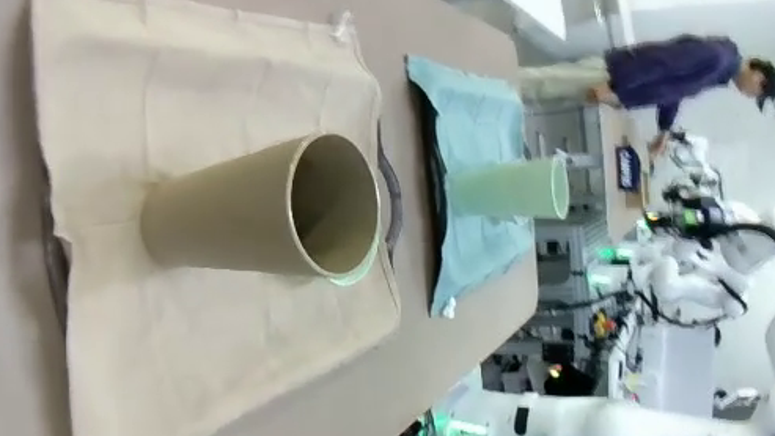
(1) The tan cup at (266, 210): how wide?
Solution: 7.2 centimeters.
